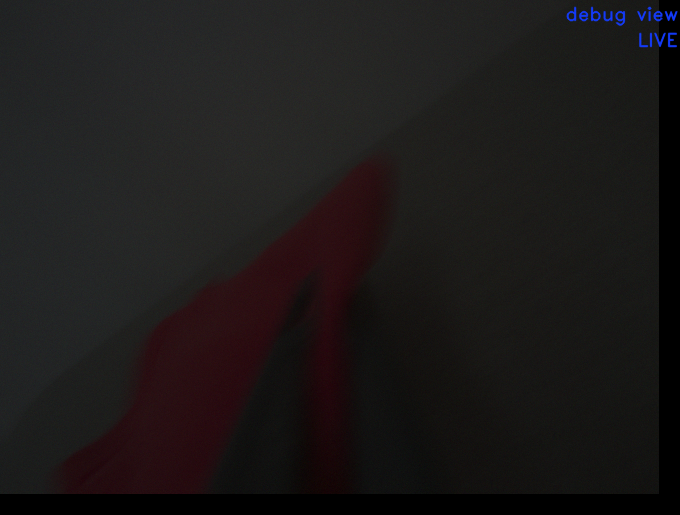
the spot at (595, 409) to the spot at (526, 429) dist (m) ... 0.02
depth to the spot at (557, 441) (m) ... 0.10
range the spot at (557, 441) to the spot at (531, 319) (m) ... 0.04
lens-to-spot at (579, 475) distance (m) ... 0.10
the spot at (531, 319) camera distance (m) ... 0.13
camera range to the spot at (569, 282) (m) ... 0.13
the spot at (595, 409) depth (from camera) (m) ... 0.10
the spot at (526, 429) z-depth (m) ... 0.11
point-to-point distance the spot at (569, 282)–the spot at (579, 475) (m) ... 0.07
